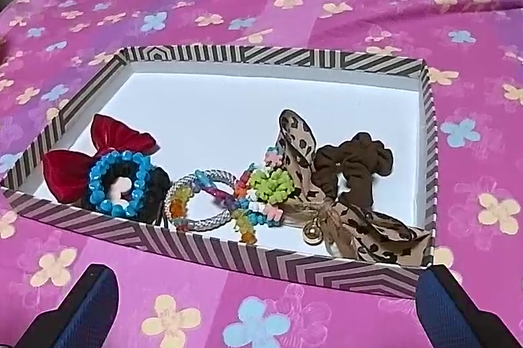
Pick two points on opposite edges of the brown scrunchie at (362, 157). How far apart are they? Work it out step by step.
Physical span ≈ 4.6 cm
Edges: (317, 149), (372, 178)
Span in the image = √((372 − 317)² + (178 − 149)²) = 62 px
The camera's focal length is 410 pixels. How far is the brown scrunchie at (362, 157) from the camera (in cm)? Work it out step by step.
Distance from the camera = focal length × physical span ÷ span in the image = 410 × 4.6 ÷ 62 = 30.4 cm
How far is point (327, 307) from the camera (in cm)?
23.2
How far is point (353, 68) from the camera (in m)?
0.382
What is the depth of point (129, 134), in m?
0.354
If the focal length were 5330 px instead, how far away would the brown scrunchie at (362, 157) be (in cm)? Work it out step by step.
Distance from the camera = focal length × physical span ÷ span in the image = 5330 × 4.6 ÷ 62 = 395.5 cm
